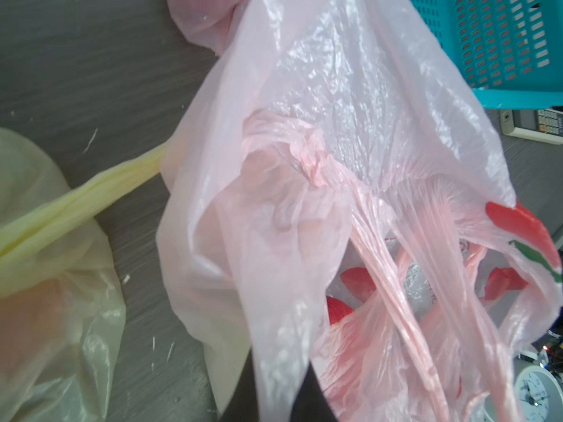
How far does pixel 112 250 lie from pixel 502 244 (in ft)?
0.972

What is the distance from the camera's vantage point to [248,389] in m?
0.062

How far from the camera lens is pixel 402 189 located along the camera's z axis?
0.520 ft

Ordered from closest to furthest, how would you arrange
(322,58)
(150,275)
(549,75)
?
(322,58) → (150,275) → (549,75)

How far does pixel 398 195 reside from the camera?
15.9 centimetres

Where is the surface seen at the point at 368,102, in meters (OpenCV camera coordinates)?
(0.047, -0.055, 0.129)

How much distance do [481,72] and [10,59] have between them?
0.516 m

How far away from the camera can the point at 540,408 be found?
0.950 feet

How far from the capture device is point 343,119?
129 millimetres

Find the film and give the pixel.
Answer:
[331,109]

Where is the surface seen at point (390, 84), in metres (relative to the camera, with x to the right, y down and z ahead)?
(0.058, -0.064, 0.127)

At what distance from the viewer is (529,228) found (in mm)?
159

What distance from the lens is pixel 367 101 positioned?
0.424 ft

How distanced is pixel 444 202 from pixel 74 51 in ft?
1.046

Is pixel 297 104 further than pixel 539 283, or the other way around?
pixel 539 283

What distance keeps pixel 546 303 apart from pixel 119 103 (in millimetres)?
356

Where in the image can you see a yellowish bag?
[1,237]

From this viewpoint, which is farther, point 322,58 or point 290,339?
point 322,58

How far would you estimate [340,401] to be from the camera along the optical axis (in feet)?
0.721
